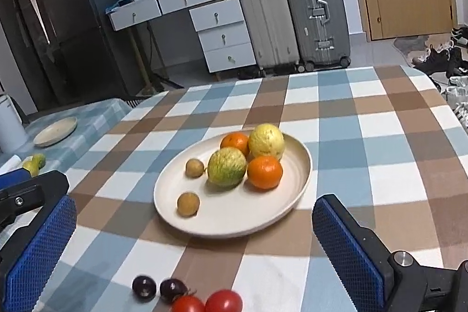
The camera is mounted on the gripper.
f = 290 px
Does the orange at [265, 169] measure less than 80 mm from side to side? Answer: Yes.
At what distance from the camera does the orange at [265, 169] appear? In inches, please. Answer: 12.6 in from the camera.
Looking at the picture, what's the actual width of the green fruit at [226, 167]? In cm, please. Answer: Best guess: 4.8 cm.
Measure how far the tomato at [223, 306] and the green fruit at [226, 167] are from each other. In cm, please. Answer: roughly 17.2 cm
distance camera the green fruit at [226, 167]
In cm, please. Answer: Roughly 33.6 cm from the viewpoint.
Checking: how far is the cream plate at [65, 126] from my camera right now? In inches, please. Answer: The cream plate at [65, 126] sits about 40.8 in away.
